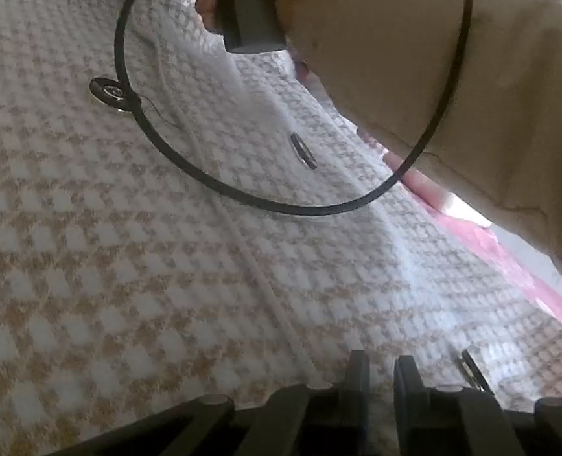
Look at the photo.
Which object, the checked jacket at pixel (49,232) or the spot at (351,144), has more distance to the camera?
The spot at (351,144).
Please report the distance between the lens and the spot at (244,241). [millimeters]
187 millimeters.
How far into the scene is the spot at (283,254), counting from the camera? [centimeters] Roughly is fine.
19 centimeters.
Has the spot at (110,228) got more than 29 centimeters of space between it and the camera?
No.
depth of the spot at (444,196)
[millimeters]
588 millimeters.
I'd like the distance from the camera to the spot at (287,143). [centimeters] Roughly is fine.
30 centimeters.
